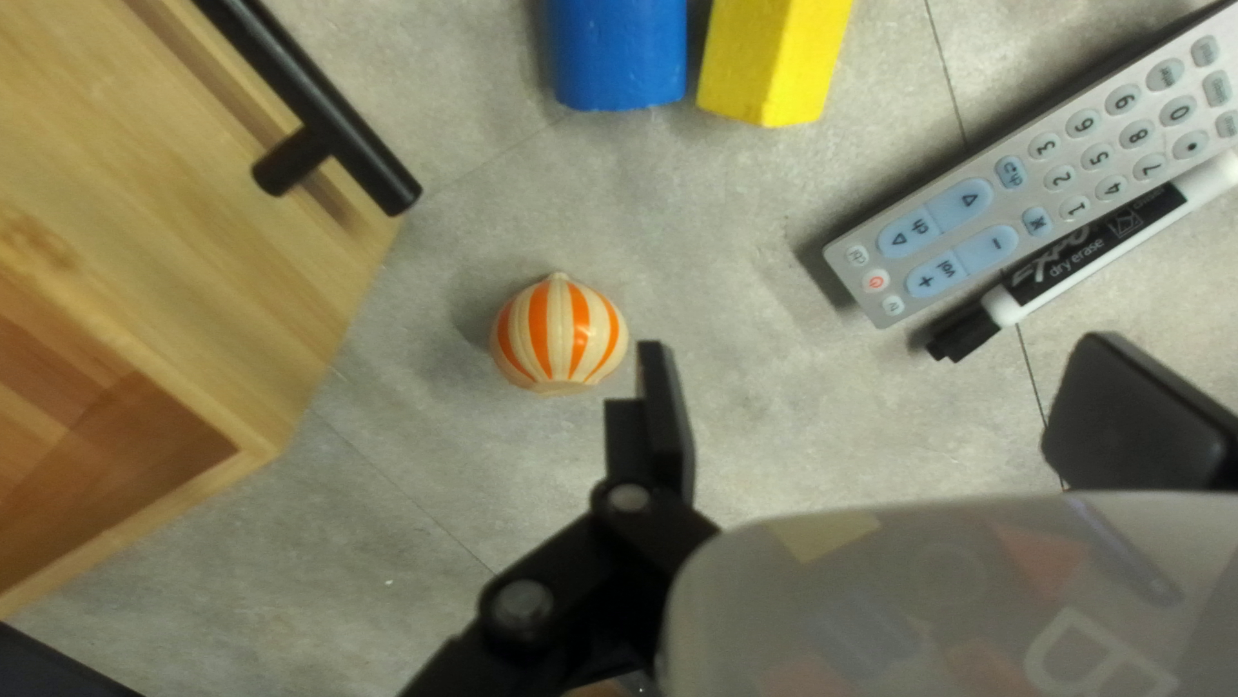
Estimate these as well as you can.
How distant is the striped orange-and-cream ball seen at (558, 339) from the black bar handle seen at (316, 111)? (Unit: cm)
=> about 11.4 cm
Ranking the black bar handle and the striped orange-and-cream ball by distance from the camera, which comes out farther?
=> the striped orange-and-cream ball
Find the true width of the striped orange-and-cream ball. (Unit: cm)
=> about 4.9 cm
